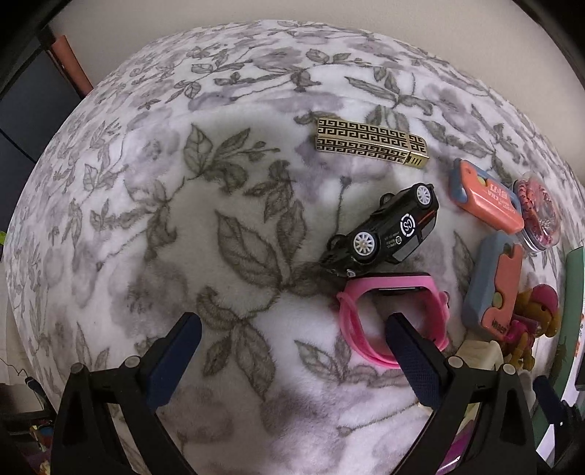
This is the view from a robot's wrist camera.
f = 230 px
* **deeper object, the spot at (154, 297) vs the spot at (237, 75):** the spot at (237, 75)
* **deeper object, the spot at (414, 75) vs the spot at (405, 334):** the spot at (414, 75)
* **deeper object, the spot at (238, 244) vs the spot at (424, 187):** the spot at (238, 244)
